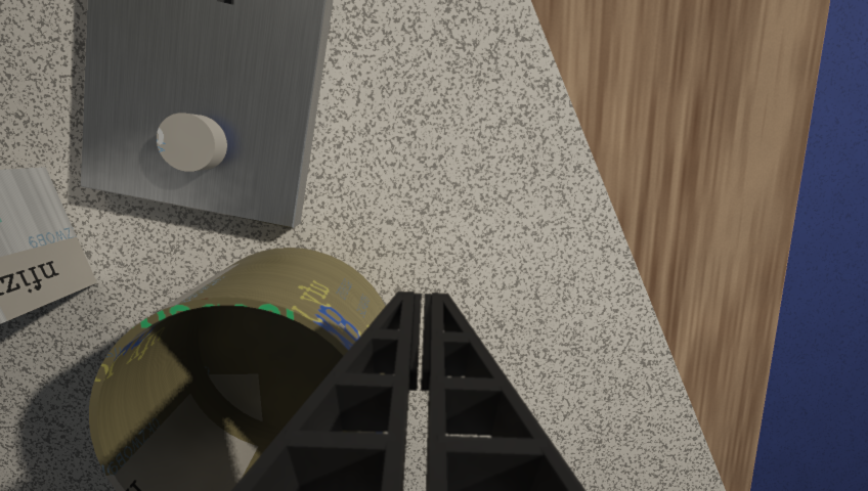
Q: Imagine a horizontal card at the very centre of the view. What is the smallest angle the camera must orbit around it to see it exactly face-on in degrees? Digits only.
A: 13
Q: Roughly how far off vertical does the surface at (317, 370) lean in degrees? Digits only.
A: 90
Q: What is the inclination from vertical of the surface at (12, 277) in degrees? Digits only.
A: 0
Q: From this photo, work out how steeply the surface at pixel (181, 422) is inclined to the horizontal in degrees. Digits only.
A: 90
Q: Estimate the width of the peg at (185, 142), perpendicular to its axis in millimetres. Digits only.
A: 22
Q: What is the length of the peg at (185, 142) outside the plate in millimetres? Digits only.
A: 11
